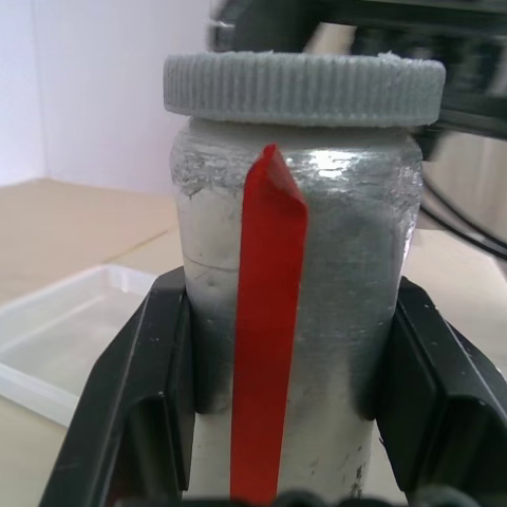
Roughly how far is the vertical red strip at [274, 206] from the ridged grey lid at [288, 89] in the actual scene? Reply in plain English.
Answer: About 0.6 inches.
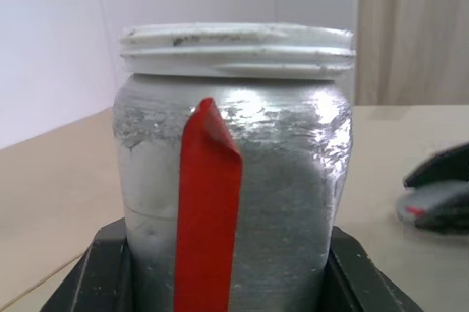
Roughly how far is the red vertical strip at [210, 160] from the lid at [182, 50] in the actual scene? Reply in plain English.
Answer: About 0.7 inches.
